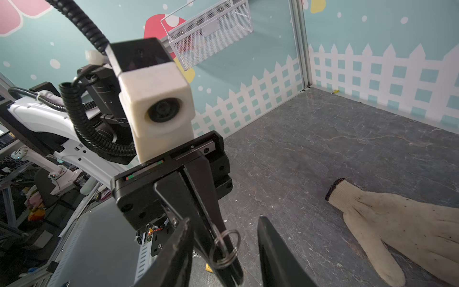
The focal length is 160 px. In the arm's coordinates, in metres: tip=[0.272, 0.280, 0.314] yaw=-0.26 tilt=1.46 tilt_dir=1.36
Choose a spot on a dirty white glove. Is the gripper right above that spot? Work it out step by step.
Dirty white glove: at (415, 226)
Going straight down, the gripper lands at: (234, 243)
Error right in the image ≈ 0.231 m
Error up in the image ≈ 0.096 m
Image right, in the arm's axes = (cos(yaw), sin(yaw)) = (cos(-0.26), sin(-0.26)) = (0.966, -0.257)
Image up, in the arm's axes = (-sin(yaw), cos(yaw)) = (0.257, 0.966)
Move = error right × image right + error up × image up = 0.231 × (0.966, -0.257) + 0.096 × (0.257, 0.966) = (0.248, 0.033) m
Goal = tip + move = (0.272, 0.280) + (0.248, 0.033) = (0.520, 0.313) m
Length of the move = √(0.248² + 0.033²) = 0.250 m
Lined up (within 0.02 m)? 0.250 ≥ 0.02, so no
